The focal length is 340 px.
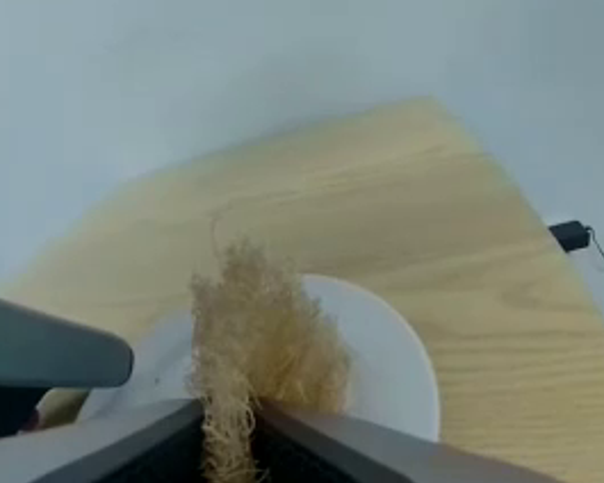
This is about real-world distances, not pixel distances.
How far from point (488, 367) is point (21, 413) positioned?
0.200 m

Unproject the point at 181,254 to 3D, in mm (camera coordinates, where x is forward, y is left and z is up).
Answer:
(278, 101, -11)

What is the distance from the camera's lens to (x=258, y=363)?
104 millimetres

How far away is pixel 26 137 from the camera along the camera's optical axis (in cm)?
58.7

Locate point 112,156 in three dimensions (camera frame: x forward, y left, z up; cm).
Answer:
(59.2, 36.5, 16.9)

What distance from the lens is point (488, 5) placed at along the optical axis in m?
0.405

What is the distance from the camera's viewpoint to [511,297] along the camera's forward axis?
0.148 meters

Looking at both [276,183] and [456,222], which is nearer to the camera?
[456,222]

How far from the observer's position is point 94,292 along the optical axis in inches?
10.46

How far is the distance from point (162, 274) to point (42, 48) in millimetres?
585

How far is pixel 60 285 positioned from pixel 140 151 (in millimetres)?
362

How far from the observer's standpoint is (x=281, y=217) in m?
0.279

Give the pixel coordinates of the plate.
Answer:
[390,358]

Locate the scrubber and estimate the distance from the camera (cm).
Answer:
(251, 349), 10.4 cm

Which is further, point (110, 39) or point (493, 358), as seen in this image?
point (110, 39)

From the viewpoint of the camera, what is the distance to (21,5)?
42.9 centimetres

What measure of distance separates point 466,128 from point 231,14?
0.366 meters

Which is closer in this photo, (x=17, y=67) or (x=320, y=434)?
(x=320, y=434)

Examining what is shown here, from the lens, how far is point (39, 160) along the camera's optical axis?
619 millimetres
